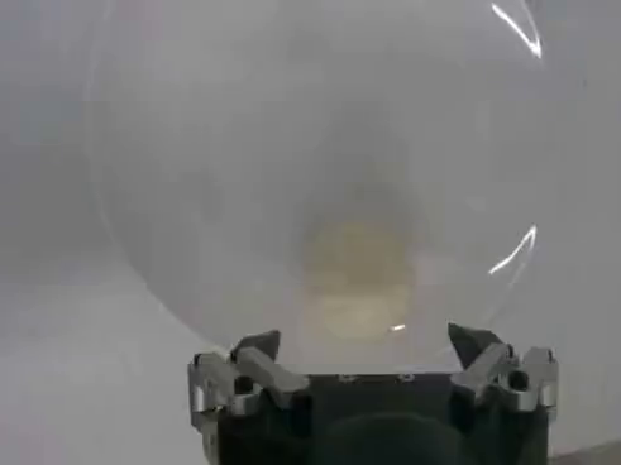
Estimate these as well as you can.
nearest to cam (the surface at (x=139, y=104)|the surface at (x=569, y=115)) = surface at (x=139, y=104)
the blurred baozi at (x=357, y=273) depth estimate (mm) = 301
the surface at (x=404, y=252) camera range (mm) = 306
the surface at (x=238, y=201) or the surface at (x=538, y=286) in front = surface at (x=238, y=201)
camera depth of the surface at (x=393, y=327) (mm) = 310
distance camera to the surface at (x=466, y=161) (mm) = 305
